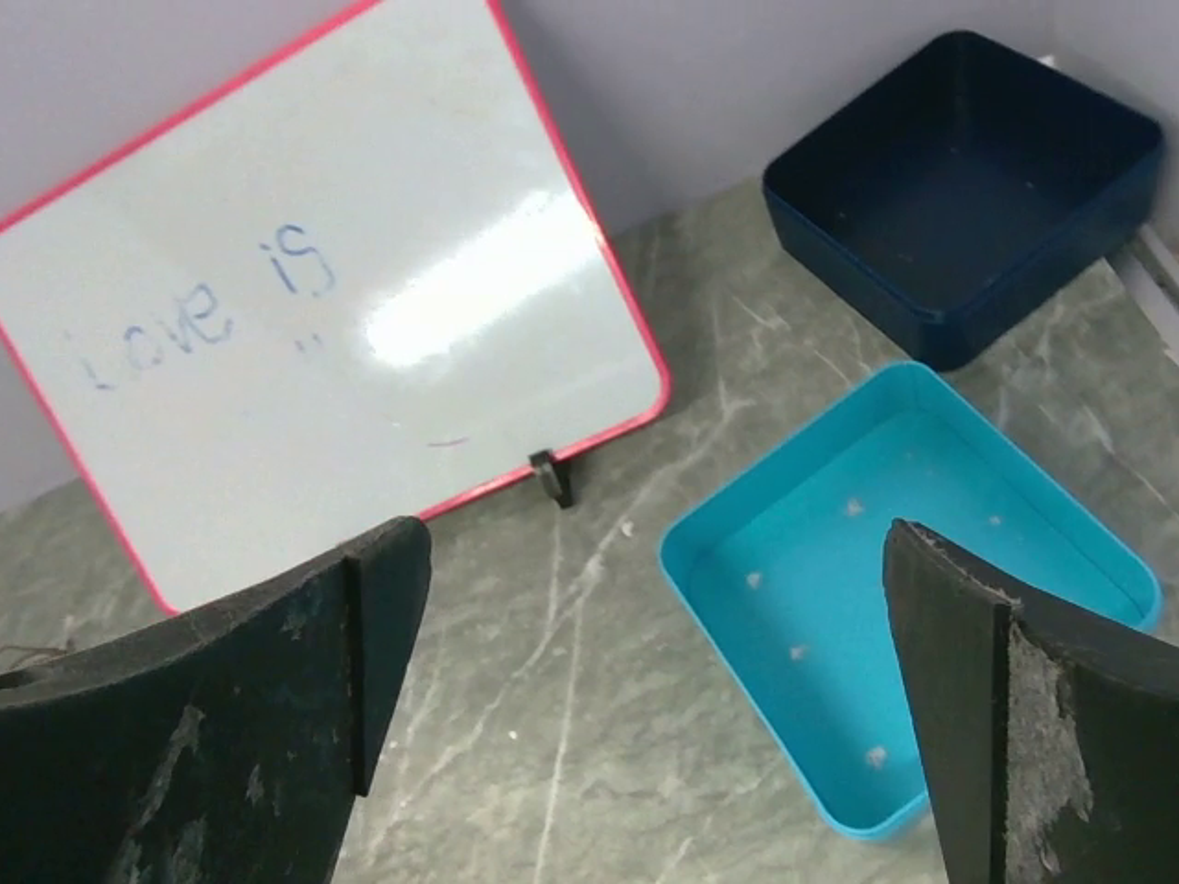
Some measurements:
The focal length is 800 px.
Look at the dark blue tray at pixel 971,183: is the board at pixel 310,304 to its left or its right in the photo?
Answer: Left
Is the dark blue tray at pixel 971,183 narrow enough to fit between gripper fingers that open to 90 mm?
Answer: No
